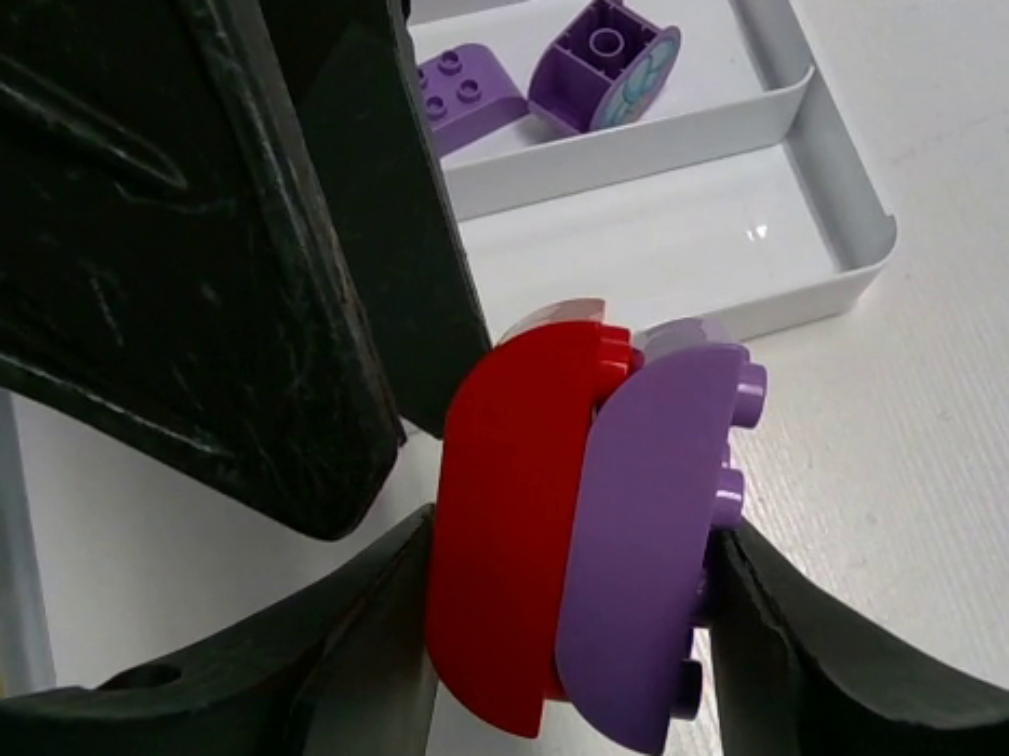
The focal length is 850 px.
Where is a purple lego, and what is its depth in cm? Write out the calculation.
Position in the image: (603, 70)
Opposite edges: (559, 130), (641, 18)
Apparent span = sqrt((641 - 559)^2 + (130 - 18)^2) = 139 px
Real span: about 5.4 cm
Distance from the camera = focal length * real span / apparent span = 850 * 5.4 / 139 = 33.0 cm
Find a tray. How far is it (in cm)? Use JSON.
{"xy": [729, 206], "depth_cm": 36.3}
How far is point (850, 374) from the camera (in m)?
0.347
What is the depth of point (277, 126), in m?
0.079
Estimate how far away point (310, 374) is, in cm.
8.3
